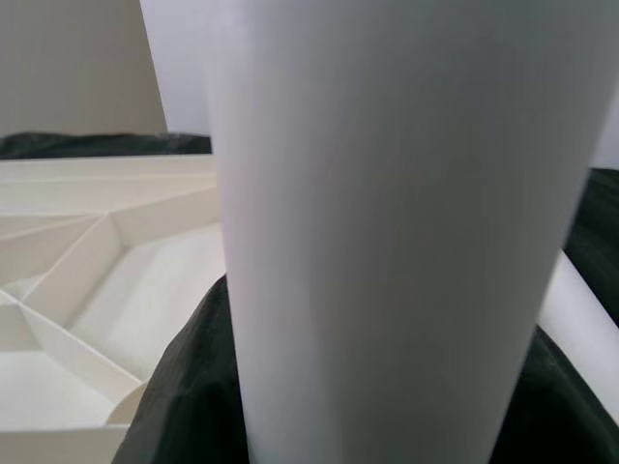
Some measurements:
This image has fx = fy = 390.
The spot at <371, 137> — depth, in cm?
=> 4.3 cm
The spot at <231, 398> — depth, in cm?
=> 5.9 cm
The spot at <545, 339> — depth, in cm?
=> 6.7 cm
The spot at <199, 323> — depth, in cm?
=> 6.6 cm
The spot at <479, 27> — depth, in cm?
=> 4.0 cm
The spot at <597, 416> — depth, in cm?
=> 5.9 cm
